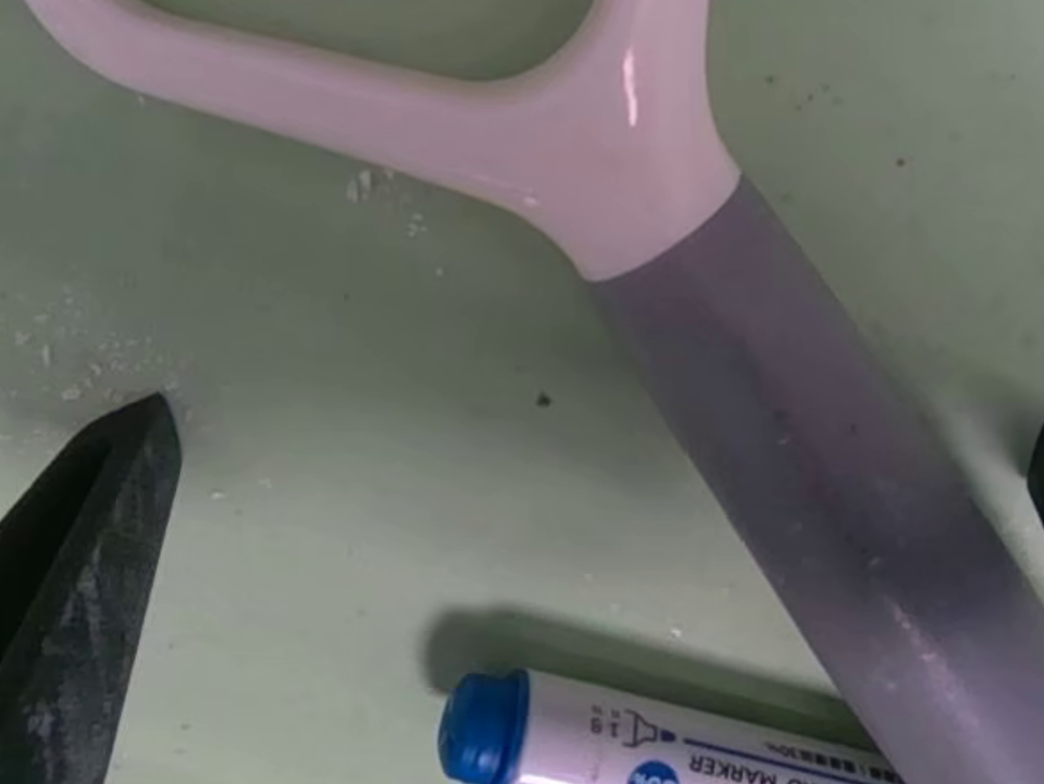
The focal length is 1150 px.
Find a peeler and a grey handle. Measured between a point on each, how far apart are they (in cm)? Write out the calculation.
Peeler: at (574, 141), depth ≈ 9.7 cm
Grey handle: at (836, 480), depth ≈ 10.9 cm
Offset across the image ≈ 3.8 cm
Depth offset = 10.9 - 9.7 = 1.2 cm
Straight-line distance = sqrt(offset across the image^2 + depth offset^2) = sqrt(3.8^2 + 1.2^2) = 4.0 cm
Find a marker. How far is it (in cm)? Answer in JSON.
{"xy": [590, 756], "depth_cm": 13.0}
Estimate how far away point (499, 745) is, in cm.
13.1
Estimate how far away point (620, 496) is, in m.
0.131
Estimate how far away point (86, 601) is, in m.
0.094
